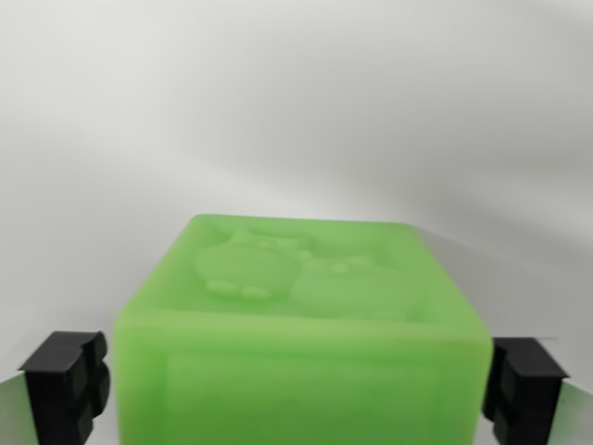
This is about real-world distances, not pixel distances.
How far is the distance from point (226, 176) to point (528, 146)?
6.6 cm

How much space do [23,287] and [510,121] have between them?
117 mm

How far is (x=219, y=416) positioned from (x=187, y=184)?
5.3 cm

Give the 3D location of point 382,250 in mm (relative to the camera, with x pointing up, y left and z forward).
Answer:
(-6, -16, 97)

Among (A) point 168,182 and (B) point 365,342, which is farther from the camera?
(A) point 168,182

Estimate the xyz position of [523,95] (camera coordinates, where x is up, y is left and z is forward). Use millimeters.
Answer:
(27, -46, 99)

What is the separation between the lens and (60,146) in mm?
102

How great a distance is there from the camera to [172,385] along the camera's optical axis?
69 millimetres

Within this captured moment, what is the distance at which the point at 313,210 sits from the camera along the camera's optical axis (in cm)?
10.7

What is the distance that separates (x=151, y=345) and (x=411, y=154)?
66mm

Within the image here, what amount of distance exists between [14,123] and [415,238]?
90 mm

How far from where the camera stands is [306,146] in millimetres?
102

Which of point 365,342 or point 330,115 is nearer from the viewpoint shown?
point 365,342

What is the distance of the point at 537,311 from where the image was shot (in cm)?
11.4

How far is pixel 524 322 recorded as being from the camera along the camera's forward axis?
115 mm

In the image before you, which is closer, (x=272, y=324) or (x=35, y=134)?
(x=272, y=324)

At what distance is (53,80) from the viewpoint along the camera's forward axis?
0.098 metres

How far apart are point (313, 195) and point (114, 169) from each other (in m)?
0.044

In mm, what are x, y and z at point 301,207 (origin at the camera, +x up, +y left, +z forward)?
(4, 0, 107)

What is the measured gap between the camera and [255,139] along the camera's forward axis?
4.02 inches

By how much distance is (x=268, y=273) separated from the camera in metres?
0.083
